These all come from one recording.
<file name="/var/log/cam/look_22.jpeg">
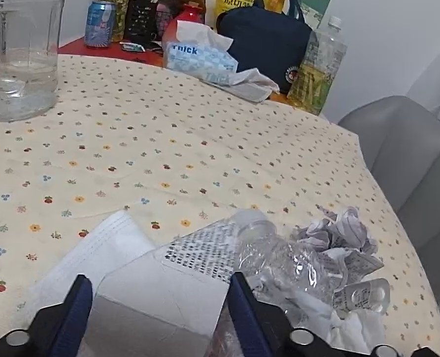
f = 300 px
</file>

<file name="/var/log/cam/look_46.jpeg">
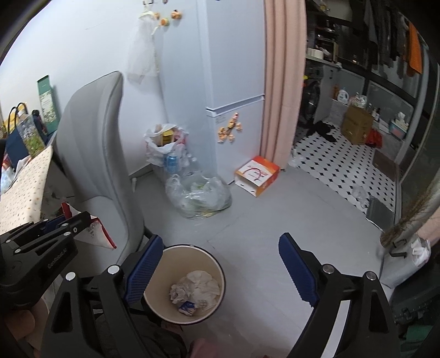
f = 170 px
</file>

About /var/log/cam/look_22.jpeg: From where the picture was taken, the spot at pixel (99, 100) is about 0.38 m away.
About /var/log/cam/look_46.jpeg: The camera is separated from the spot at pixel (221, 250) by 0.89 m.
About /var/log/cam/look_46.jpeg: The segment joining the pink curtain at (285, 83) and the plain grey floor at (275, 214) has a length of 0.81 m.
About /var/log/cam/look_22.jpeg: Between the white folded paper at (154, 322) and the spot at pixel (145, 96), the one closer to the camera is the white folded paper at (154, 322).
